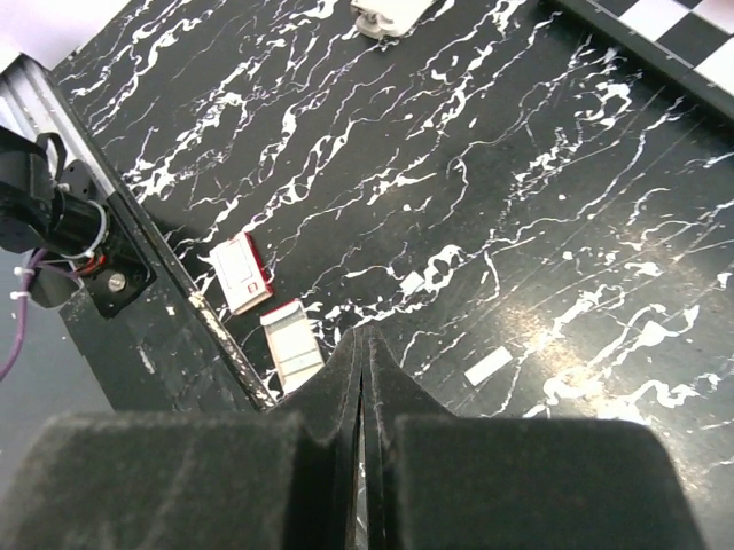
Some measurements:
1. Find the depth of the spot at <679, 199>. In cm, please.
About 33 cm.
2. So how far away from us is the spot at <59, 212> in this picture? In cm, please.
About 42 cm.
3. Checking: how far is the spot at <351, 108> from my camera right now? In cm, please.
About 44 cm.
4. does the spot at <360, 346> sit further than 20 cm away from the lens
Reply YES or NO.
NO.
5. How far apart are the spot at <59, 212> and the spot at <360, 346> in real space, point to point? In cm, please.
About 42 cm.
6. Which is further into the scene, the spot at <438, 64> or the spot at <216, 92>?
The spot at <216, 92>.
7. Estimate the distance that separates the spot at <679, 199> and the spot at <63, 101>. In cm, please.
About 68 cm.
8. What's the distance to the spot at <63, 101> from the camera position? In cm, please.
About 56 cm.
